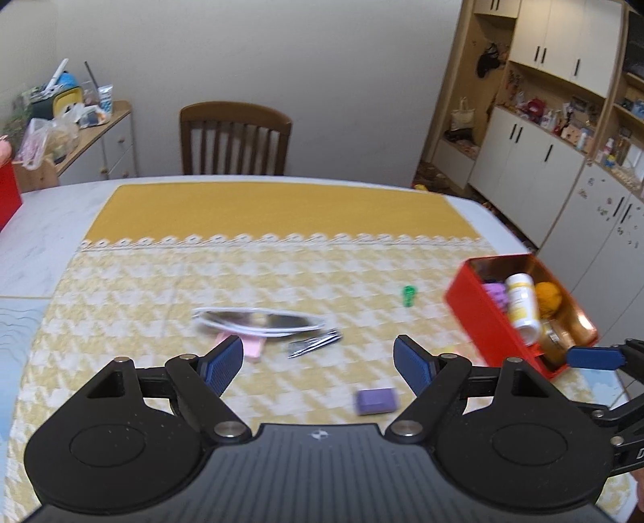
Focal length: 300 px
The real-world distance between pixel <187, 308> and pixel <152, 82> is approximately 103.2 cm.
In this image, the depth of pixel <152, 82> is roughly 83.9 cm.
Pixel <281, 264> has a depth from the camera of 37.8 cm.
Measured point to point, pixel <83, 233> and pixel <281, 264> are 31.9 cm apart.
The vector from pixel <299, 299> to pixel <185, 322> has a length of 12.9 cm.
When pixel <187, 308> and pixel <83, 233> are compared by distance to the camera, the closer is pixel <187, 308>.
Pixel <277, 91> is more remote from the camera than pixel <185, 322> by 72.4 cm.
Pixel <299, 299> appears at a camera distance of 33.9 cm.
